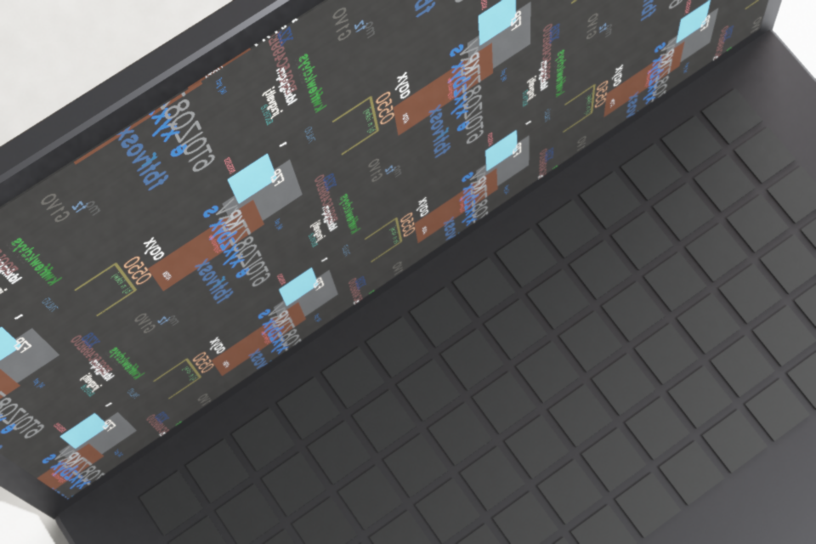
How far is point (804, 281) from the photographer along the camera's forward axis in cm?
48.4

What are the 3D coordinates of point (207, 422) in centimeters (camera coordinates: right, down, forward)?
(-7.0, 5.3, 47.4)

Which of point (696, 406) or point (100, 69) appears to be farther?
point (100, 69)

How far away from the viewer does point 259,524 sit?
1.518 feet

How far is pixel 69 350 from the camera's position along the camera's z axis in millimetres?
374

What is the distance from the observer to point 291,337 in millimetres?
466

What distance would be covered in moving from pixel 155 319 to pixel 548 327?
0.501ft

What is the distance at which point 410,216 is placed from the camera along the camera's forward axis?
1.461ft

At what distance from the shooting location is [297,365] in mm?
479

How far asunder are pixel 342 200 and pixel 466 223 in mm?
86

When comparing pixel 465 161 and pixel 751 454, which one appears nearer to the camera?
pixel 465 161

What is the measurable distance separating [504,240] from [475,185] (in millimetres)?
40

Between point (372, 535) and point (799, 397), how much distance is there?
156 millimetres

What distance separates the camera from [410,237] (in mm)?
459

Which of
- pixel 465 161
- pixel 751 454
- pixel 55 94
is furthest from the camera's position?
pixel 55 94

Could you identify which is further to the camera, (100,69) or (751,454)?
(100,69)

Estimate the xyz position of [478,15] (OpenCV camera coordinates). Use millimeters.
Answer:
(19, -69, 365)

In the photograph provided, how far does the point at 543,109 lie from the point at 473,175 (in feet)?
0.104

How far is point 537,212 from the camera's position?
1.621 feet

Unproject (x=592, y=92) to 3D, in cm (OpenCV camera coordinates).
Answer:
(6.2, -6.0, 45.5)

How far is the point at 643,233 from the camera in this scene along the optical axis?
1.608ft

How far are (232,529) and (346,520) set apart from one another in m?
0.039

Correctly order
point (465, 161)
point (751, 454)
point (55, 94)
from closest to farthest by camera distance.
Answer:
point (465, 161) → point (751, 454) → point (55, 94)
